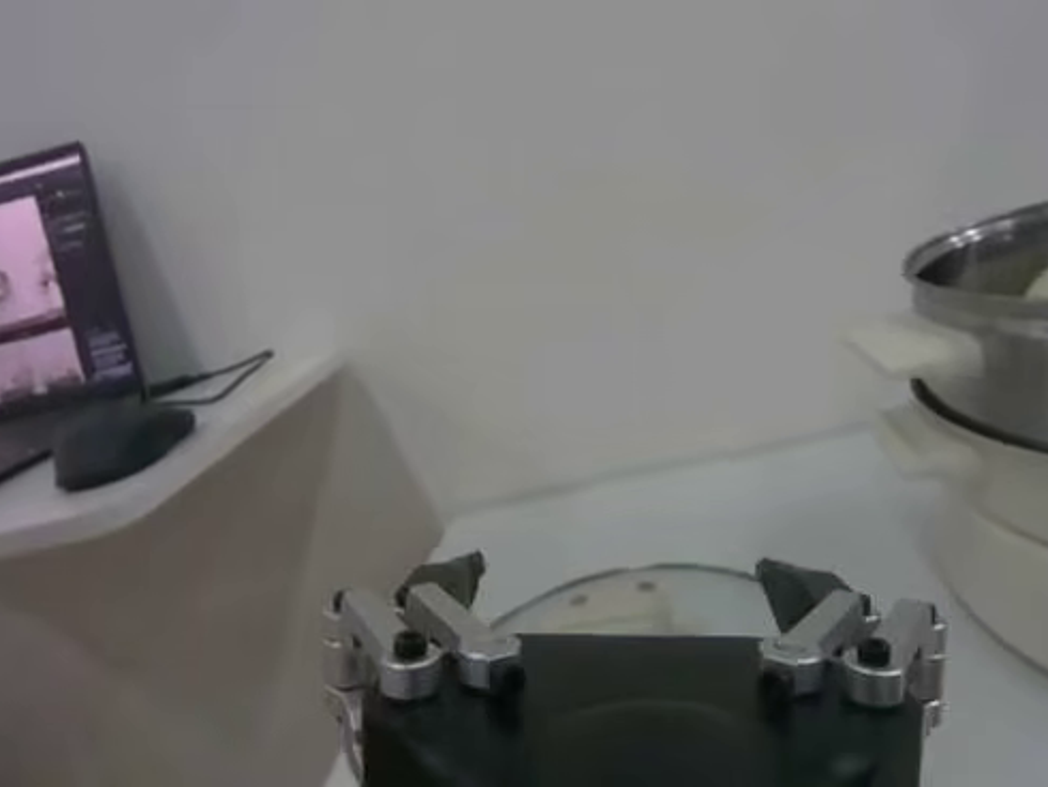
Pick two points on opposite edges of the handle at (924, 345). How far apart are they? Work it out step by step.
Real size ≈ 6.8 cm
Edges: (850, 345), (978, 345)
Apparent size = 978 - 850 = 128 px
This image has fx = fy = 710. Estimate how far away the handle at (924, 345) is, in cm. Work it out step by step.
Depth = focal length × real size / apparent size = 710 × 6.8 / 128 = 37.7 cm
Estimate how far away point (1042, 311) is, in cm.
30.0
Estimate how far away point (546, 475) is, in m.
0.763
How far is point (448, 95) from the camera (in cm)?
65.2
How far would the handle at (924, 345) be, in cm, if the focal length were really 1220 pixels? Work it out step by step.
Depth = focal length × real size / apparent size = 1220 × 6.8 / 128 = 64.8 cm
